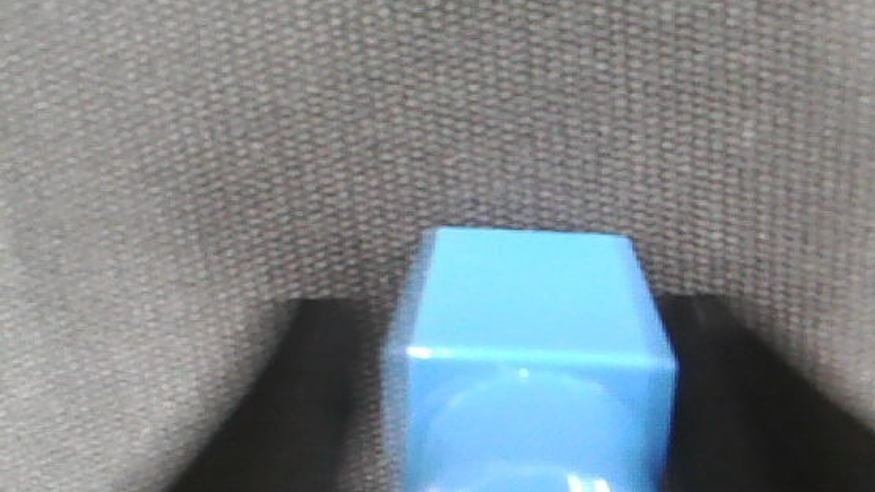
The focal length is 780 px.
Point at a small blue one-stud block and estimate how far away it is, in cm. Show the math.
Position in the image: (530, 365)
Edge pixels: (385, 387), (673, 387)
Size in the image = 673 - 385 = 288 px
Real size: about 3.1 cm
Distance = focal length * real size / size in the image = 780 * 3.1 / 288 = 8.4 cm
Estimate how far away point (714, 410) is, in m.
0.088
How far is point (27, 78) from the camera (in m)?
0.121
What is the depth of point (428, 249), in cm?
10.8
